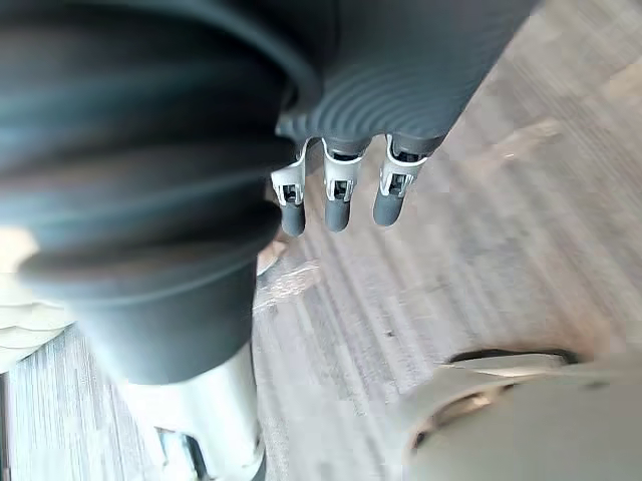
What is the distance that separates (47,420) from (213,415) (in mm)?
1513

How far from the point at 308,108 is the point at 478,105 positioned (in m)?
0.640

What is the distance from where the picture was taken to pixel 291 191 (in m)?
0.146

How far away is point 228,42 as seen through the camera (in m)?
0.046

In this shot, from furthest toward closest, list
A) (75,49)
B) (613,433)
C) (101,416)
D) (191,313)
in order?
(101,416) > (613,433) > (191,313) > (75,49)

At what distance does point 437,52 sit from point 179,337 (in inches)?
3.24

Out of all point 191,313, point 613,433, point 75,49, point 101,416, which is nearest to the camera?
point 75,49

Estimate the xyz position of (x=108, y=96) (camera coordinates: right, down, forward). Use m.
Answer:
(-0.029, -0.022, 0.043)

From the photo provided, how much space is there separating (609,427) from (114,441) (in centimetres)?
116.0

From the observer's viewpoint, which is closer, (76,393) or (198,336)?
(198,336)

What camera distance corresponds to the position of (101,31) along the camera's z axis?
41mm

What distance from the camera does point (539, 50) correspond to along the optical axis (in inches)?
21.18

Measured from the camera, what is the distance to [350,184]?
0.543 feet

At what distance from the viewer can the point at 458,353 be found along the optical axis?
1.639 ft

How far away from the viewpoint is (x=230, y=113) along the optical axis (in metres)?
0.050

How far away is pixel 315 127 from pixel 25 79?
0.189ft

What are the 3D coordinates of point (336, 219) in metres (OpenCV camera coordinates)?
(0.013, -0.020, 0.184)

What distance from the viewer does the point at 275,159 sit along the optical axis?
61 mm

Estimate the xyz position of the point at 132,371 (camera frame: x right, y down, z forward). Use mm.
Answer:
(-37, 24, 61)

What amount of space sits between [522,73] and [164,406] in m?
0.723

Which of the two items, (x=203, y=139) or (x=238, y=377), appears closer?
(x=203, y=139)

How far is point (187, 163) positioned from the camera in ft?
0.161

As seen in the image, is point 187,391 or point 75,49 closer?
point 75,49
